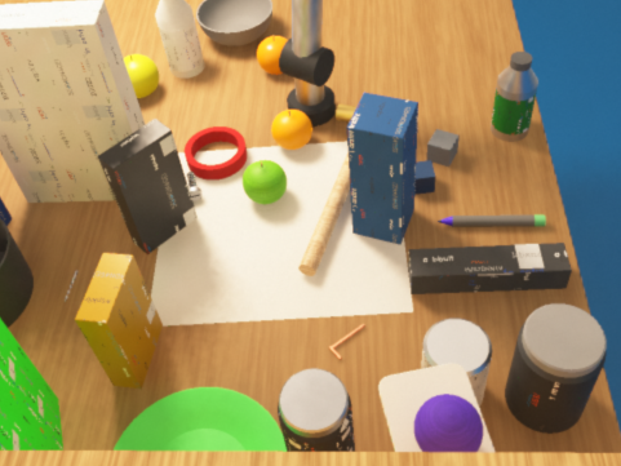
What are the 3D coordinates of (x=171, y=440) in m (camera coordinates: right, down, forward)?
(-0.165, 0.245, 0.878)

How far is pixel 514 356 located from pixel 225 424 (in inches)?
13.50

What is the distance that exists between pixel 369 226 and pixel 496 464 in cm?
70.0

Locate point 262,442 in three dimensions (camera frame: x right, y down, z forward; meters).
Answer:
(-0.055, 0.241, 0.859)

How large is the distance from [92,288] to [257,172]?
1.056 feet

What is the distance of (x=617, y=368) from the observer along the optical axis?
1.71 m

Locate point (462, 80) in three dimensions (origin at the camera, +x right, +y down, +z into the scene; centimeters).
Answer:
(25.8, -25.8, 125.3)

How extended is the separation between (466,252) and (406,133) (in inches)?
7.41

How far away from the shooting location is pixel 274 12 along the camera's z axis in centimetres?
142.5

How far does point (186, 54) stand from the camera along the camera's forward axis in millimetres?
1280

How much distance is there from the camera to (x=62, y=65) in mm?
938

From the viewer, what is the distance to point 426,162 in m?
1.09

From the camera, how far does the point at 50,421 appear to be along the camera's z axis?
2.842 ft

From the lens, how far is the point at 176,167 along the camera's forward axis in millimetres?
1009

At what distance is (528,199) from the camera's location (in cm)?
107.5

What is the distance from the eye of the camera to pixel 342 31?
4.487 feet

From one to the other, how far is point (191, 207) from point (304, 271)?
199 mm
